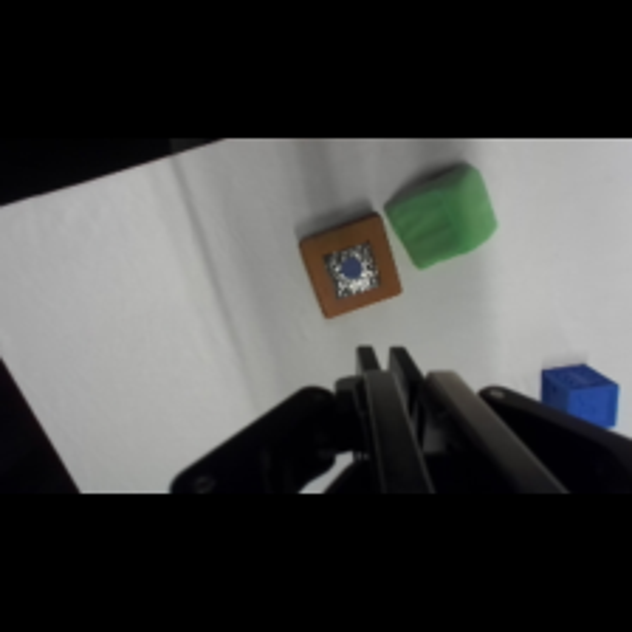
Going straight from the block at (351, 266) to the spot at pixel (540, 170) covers 233mm.
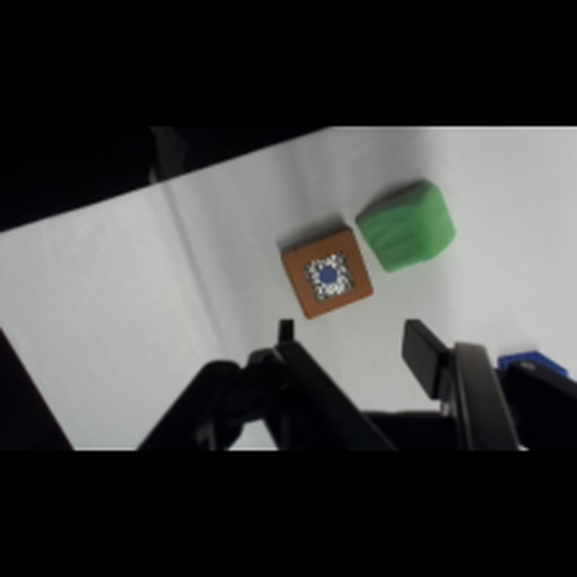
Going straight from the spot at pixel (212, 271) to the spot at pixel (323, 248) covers 149mm.
